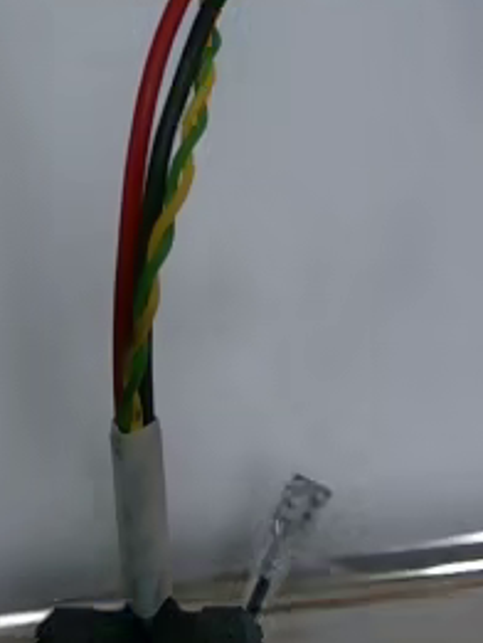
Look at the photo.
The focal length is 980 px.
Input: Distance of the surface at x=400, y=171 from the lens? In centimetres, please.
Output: 17.4 centimetres
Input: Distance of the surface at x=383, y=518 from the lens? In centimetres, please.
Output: 20.9 centimetres
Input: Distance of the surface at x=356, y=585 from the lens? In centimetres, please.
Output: 21.1 centimetres
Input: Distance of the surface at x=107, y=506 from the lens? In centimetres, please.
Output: 20.6 centimetres
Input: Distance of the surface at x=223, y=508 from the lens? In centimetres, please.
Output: 20.7 centimetres
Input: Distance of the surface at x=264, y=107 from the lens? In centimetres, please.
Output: 16.7 centimetres
